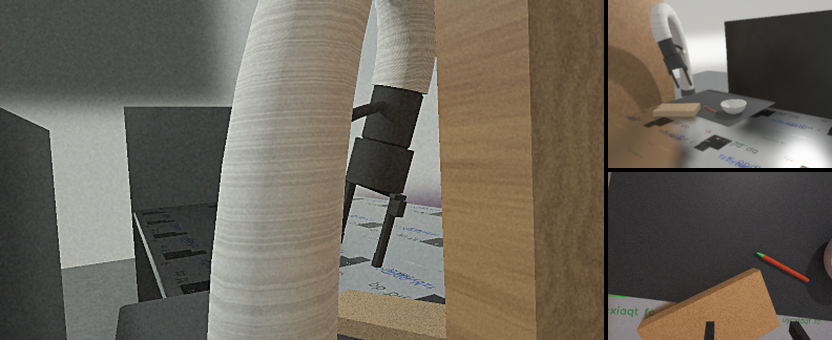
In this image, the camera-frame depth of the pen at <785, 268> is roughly 11.0 in.
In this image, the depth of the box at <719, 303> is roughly 9.4 in.
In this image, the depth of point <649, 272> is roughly 9.4 in.
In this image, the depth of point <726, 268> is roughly 10.4 in.
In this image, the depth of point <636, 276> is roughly 9.3 in.
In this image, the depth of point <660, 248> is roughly 9.4 in.
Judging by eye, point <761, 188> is 10.4 in from the camera.
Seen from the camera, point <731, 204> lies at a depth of 10.0 in.
